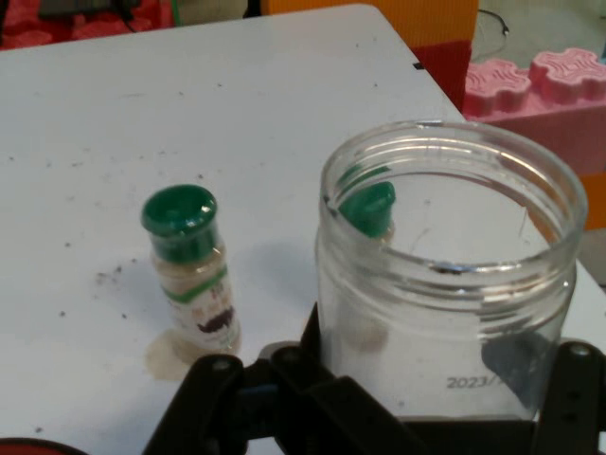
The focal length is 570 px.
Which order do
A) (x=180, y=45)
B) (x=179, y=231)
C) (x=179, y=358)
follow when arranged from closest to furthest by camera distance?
(x=179, y=231)
(x=179, y=358)
(x=180, y=45)

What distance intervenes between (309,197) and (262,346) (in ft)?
0.467

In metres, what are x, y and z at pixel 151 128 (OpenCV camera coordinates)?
(-0.140, -0.092, 0.530)

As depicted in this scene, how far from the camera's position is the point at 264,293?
366 mm

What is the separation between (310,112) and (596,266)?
2.768ft

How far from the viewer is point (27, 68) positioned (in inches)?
25.30

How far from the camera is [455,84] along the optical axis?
0.891 metres

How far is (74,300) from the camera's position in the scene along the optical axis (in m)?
0.372

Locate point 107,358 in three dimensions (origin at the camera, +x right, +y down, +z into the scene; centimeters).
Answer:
(-11.3, 7.6, 33.6)

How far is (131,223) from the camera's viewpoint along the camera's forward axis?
1.403 ft

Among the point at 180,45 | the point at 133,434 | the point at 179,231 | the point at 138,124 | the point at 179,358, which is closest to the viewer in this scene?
the point at 179,231

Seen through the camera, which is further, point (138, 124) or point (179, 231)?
point (138, 124)

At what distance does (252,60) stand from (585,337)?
445 millimetres

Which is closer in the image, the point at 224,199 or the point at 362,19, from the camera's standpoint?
the point at 224,199

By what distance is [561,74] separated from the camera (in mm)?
986

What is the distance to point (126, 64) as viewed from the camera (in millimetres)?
637

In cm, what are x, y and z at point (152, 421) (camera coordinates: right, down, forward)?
(-7.9, 10.2, 30.3)

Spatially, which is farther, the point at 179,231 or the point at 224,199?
the point at 224,199

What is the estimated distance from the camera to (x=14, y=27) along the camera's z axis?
2.871 feet

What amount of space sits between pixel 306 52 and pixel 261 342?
39.6cm

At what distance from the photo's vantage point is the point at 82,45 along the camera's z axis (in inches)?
26.85

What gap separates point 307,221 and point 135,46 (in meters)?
0.384

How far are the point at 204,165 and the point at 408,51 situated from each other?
0.275 metres
